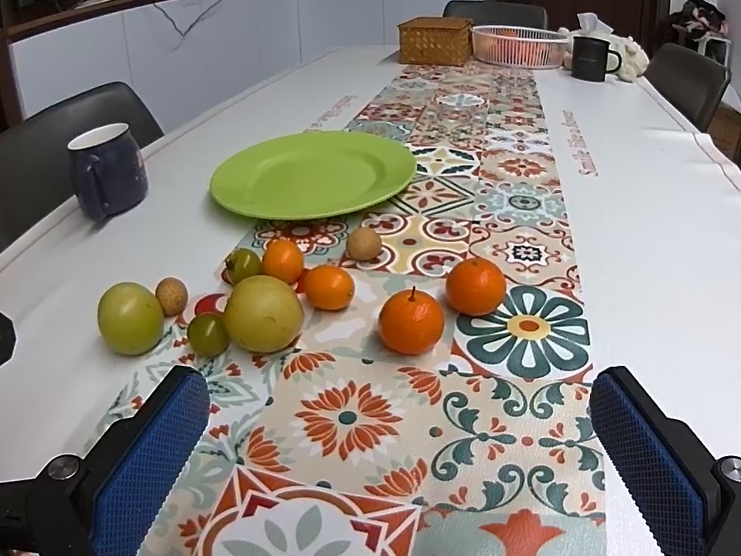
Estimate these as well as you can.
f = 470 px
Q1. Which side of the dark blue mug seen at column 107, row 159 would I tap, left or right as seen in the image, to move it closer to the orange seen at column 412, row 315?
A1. left

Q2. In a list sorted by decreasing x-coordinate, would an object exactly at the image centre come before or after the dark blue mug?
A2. before

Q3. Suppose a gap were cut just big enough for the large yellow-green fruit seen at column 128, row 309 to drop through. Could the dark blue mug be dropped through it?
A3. no

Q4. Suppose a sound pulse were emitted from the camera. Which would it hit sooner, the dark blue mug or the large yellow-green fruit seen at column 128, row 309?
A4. the large yellow-green fruit

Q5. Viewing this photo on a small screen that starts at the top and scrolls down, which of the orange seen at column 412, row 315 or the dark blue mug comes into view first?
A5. the dark blue mug

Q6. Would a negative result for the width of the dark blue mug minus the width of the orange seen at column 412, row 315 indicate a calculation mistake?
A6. yes

